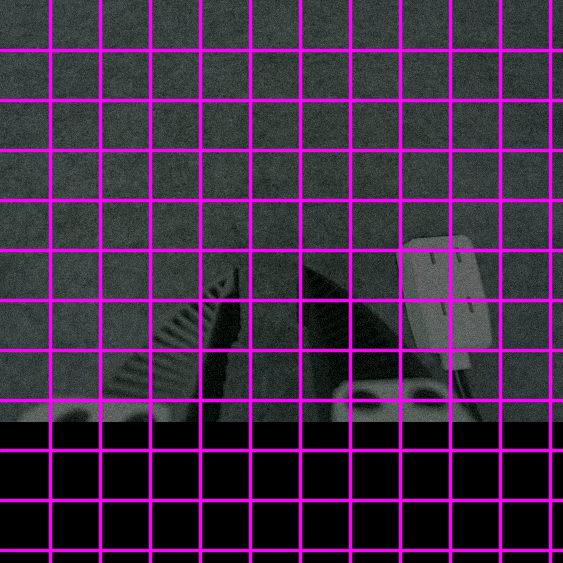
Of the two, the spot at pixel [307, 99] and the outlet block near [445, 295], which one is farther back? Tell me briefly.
The spot at pixel [307, 99].
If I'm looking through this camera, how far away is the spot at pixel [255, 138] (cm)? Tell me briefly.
Its depth is about 22.3 cm.
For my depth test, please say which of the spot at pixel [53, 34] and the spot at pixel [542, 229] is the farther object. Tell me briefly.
I'd go with the spot at pixel [53, 34].
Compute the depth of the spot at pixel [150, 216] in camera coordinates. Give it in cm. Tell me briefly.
That's 19.9 cm.
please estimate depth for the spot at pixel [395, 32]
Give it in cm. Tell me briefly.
Close to 26.9 cm.
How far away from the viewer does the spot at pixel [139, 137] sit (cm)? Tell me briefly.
Roughly 21.9 cm.
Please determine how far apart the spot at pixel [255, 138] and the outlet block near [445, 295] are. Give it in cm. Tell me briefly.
12.6 cm
